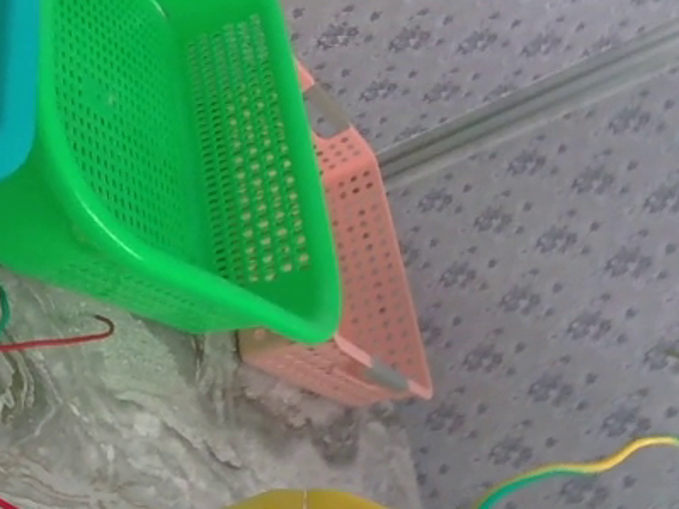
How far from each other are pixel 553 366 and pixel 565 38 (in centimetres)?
39.5

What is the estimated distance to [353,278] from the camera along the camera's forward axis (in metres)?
0.707

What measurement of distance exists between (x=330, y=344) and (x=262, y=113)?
19.2 centimetres

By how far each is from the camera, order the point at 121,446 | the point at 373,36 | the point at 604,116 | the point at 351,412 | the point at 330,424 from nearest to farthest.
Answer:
the point at 121,446 < the point at 330,424 < the point at 351,412 < the point at 373,36 < the point at 604,116

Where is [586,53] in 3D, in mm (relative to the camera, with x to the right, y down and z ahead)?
(309, -252, 866)

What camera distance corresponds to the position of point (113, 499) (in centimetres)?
33.4

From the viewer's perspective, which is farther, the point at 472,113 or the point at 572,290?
the point at 472,113

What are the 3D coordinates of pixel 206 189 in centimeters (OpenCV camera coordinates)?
(-10.3, -5.0, 51.3)

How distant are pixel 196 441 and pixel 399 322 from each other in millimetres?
297

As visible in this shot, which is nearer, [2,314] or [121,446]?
[2,314]

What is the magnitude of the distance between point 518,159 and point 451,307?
0.217 meters

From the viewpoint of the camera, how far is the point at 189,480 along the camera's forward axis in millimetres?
396

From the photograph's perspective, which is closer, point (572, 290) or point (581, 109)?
point (572, 290)

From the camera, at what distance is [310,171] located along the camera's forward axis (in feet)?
1.645

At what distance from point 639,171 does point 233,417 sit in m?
0.610

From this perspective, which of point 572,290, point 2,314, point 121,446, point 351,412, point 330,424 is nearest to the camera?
point 2,314

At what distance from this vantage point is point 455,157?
0.946 meters

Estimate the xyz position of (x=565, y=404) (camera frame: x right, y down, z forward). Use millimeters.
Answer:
(259, 172, 779)

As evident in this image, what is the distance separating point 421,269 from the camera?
3.006 ft

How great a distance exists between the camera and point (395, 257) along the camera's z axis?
697mm

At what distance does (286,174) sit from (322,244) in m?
0.066

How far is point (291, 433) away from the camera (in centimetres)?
53.1

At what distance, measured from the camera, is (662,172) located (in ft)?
2.692
